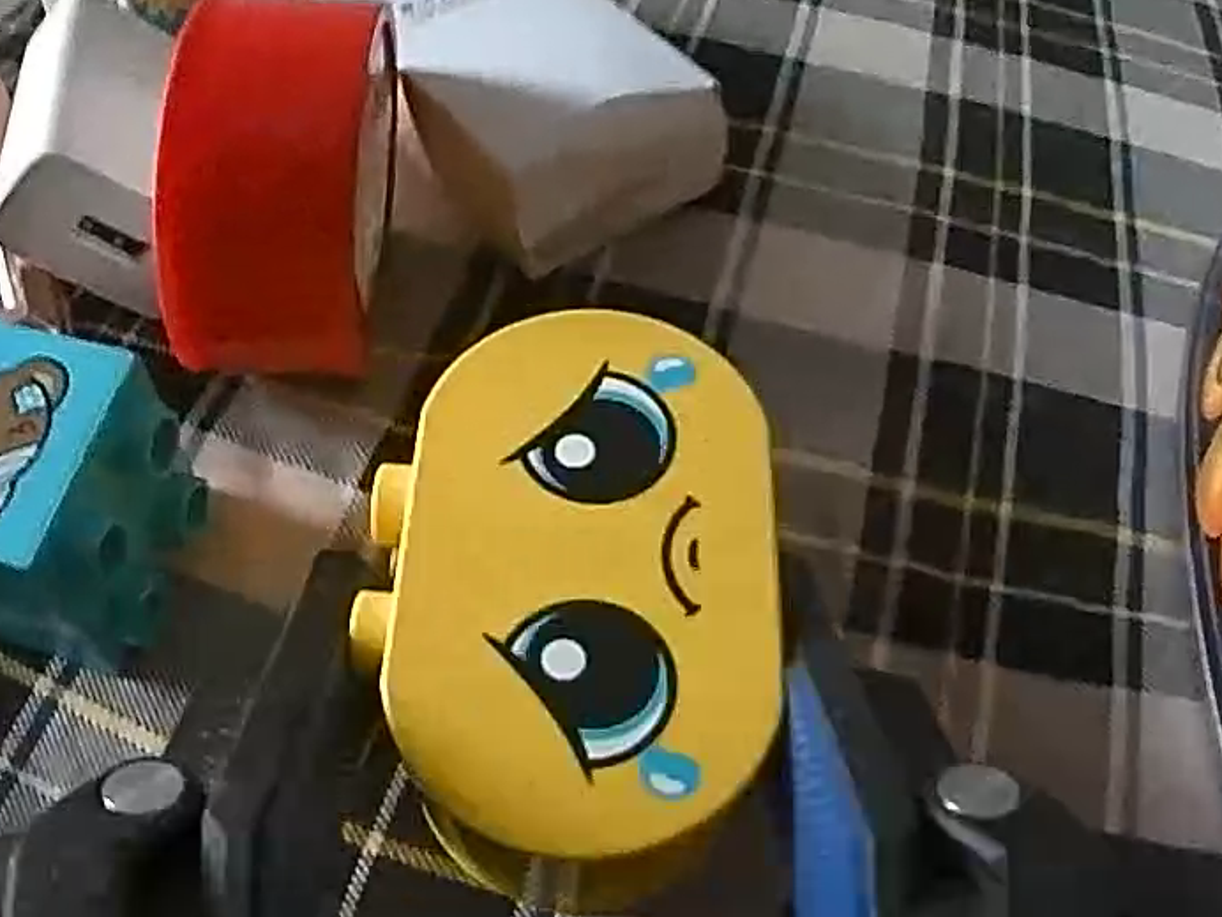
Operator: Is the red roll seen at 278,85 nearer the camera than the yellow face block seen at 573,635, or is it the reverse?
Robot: The yellow face block, I think.
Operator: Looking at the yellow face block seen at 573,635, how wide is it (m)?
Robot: About 0.037m, judging by the image.
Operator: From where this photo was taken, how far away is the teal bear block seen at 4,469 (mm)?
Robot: That's 113mm.
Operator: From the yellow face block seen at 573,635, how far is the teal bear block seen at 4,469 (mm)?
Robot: ~68mm
